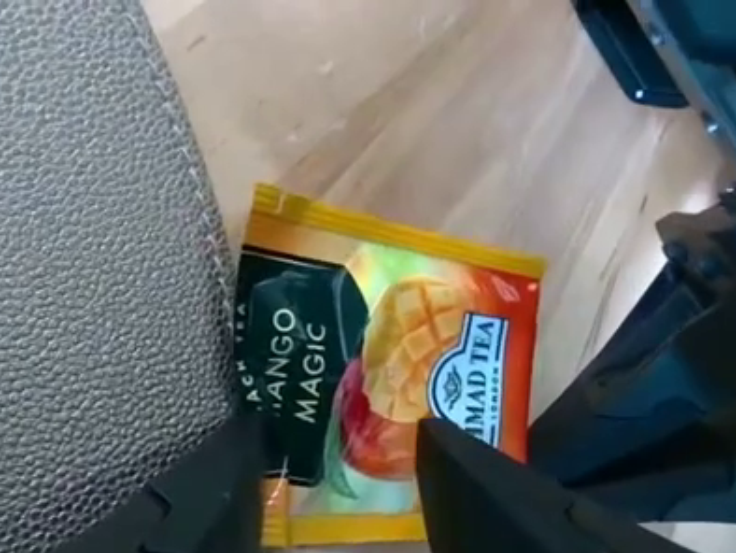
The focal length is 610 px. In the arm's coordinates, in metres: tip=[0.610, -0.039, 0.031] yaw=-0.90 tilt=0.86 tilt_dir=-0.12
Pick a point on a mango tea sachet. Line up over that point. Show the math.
Mango tea sachet: pixel (389, 387)
Going straight down, the gripper lands at: (345, 447)
Error right in the image ≈ 0.009 m
Error up in the image ≈ 0.012 m
Image right, in the arm's axes = (cos(yaw), sin(yaw)) = (cos(-0.90), sin(-0.90)) = (0.622, -0.783)
Image up, in the arm's axes = (-sin(yaw), cos(yaw)) = (0.783, 0.622)
Move = error right × image right + error up × image up = 0.009 × (0.622, -0.783) + 0.012 × (0.783, 0.622) = (0.015, 0.000) m
Target = tip + move = (0.610, -0.039) + (0.015, 0.000) = (0.625, -0.039) m
Length of the move = √(0.015² + 0.000²) = 0.015 m
Lined up to begin with (within 0.02 m)? 0.015 < 0.02, so yes
